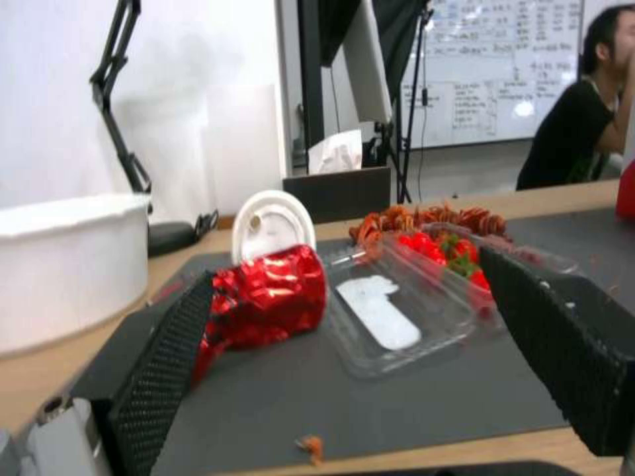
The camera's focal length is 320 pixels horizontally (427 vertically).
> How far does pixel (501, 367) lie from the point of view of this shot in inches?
8.3
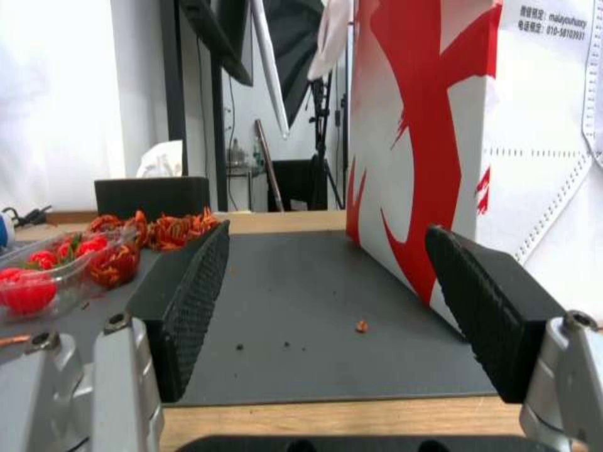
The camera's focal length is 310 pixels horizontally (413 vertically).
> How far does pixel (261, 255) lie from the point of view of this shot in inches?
16.3
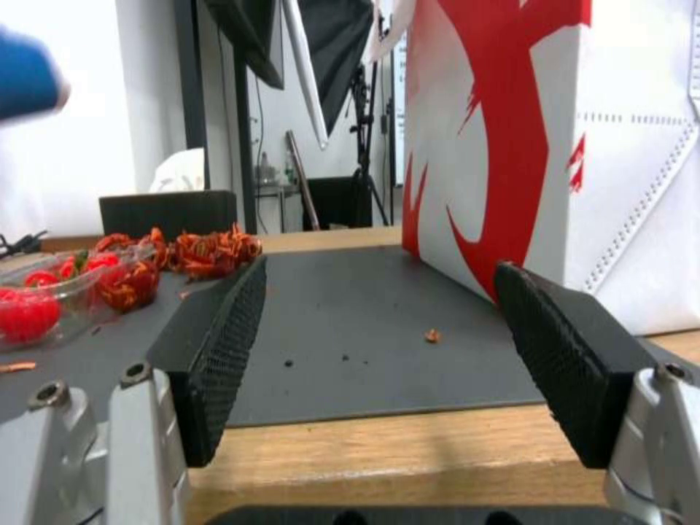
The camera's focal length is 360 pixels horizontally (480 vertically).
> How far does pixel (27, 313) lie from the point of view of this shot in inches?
9.4
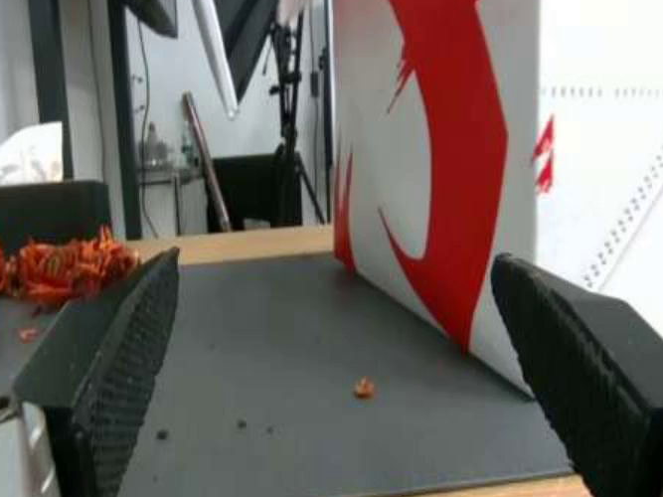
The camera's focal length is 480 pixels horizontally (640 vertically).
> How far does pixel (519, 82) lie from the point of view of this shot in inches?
8.1
